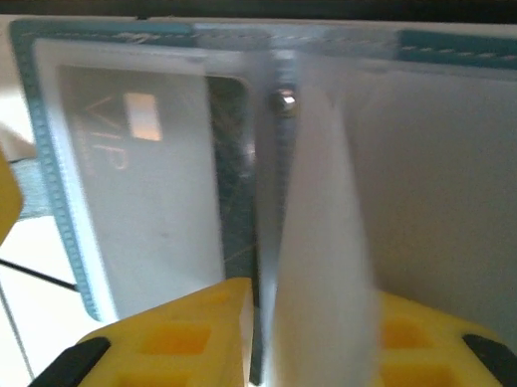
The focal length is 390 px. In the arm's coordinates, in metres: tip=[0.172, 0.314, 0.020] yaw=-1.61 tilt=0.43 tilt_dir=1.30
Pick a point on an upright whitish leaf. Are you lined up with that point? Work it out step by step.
Upright whitish leaf: at (320, 208)
Going straight down, the gripper lands at: (288, 289)
Offset right in the image ~ 0.009 m
Offset up in the image ~ 0.026 m
Image right, in the arm's axes = (cos(yaw), sin(yaw)) = (cos(-1.61), sin(-1.61)) = (-0.039, -0.999)
Image up, in the arm's axes = (-sin(yaw), cos(yaw)) = (0.999, -0.039)
Move = offset right * image right + offset up * image up = 0.009 * (-0.039, -0.999) + 0.026 * (0.999, -0.039) = (0.026, -0.010) m
Target = tip + move = (0.172, 0.314) + (0.026, -0.010) = (0.198, 0.304) m
Length of the move = sqrt(0.026**2 + (-0.010)**2) = 0.028 m
Lined up (within 0.02 m)? 0.028 >= 0.02, so no
